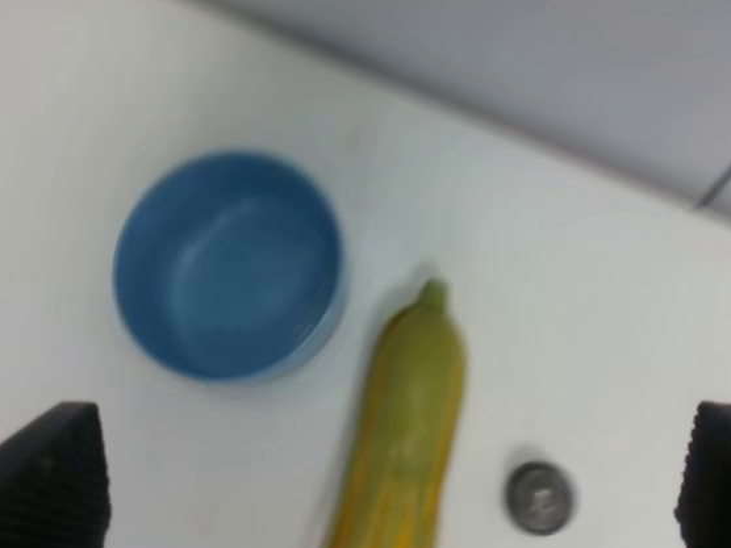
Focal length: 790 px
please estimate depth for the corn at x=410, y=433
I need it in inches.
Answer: ~15.1 inches
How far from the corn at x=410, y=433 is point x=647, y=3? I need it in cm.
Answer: ~22.0 centimeters
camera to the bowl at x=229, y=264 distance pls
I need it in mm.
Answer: ~449 millimeters
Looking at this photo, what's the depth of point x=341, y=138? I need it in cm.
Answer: ~46.7 centimeters
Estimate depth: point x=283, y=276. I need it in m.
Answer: ~0.443 meters
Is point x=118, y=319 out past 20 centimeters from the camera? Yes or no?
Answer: yes
